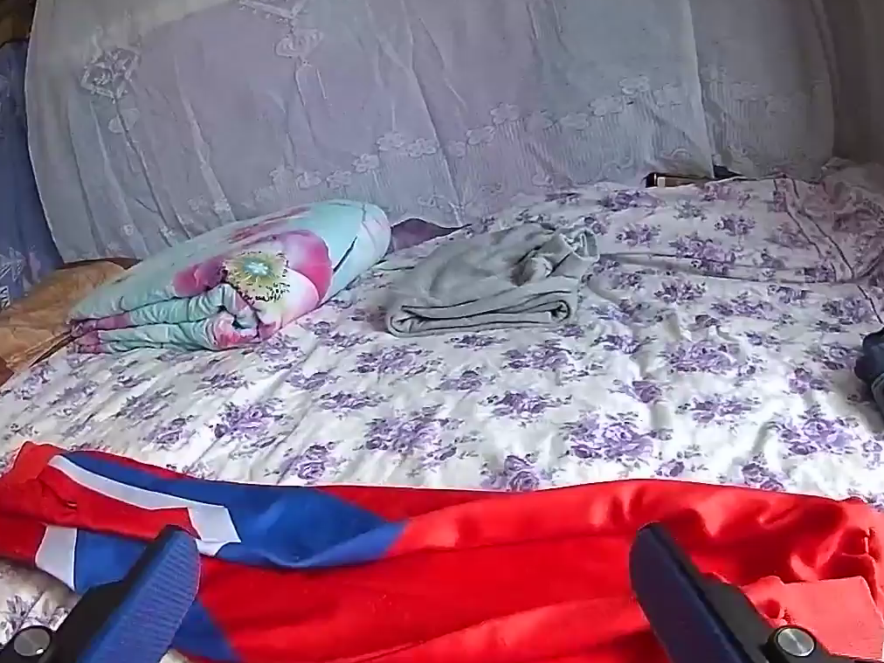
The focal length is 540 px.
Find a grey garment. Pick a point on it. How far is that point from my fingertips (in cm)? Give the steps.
Where the fingertips would meet: pixel (421, 528), depth ≈ 12.9 cm
Grey garment: pixel (516, 277), depth ≈ 64.0 cm
Ahead = object depth − fingertip depth = 64.0 − 12.9 = 51.1 cm
Right of the fingertips ≈ 12.0 cm
Down from the fingertips ≈ -16.0 cm
Total distance = √(ahead² + right² + down²) = √(51.1² + 12.0² + (-16.0)²) = 54.9 cm
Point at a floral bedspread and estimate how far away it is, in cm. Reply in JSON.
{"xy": [729, 300], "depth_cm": 57.1}
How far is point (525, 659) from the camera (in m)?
0.199
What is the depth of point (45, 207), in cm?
108.4
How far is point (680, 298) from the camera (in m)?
0.595
